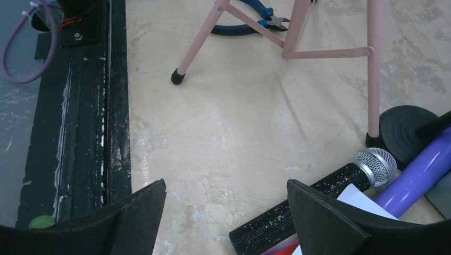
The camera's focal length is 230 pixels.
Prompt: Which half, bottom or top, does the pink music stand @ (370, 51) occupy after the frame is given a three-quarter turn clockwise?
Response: Top

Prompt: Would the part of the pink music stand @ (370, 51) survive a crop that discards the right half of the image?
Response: No

